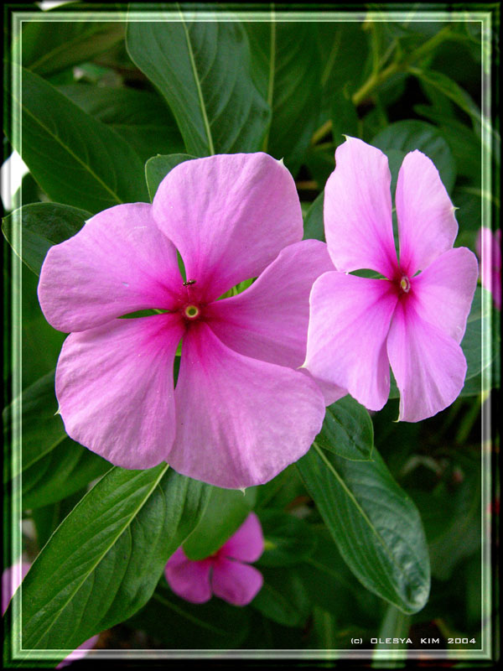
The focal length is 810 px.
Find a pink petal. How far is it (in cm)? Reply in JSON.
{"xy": [239, 414], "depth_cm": 10.1}
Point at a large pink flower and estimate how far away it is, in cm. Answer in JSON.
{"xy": [217, 336], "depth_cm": 10.7}
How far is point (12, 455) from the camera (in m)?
0.141
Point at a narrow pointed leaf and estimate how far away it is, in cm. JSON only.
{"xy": [370, 526], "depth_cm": 14.1}
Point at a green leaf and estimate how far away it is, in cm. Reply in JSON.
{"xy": [106, 556], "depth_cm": 12.4}
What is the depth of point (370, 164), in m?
0.102
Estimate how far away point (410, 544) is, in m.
0.139
